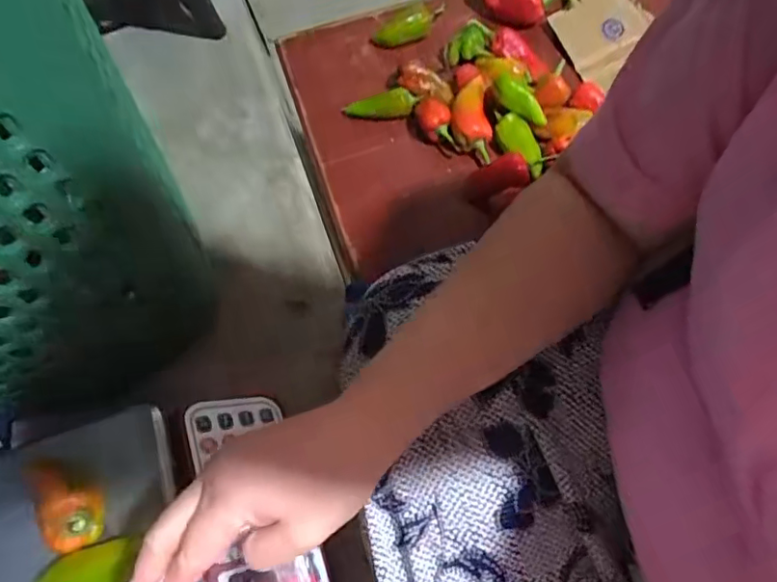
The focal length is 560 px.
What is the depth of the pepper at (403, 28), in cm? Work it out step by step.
Opposite edges: (370, 40), (444, 10)
Physical size ≈ 9.8 cm
Apparent size = √((444 − 370)² + (40 − 10)²) = 80 px
Depth = focal length × physical size / apparent size = 560 × 9.8 / 80 = 68.6 cm
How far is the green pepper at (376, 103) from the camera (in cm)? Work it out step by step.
Opposite edges: (350, 117), (414, 94)
Physical size ≈ 8.1 cm
Apparent size = √((414 − 350)² + (117 − 94)²) = 68 px
Depth = focal length × physical size / apparent size = 560 × 8.1 / 68 = 66.7 cm
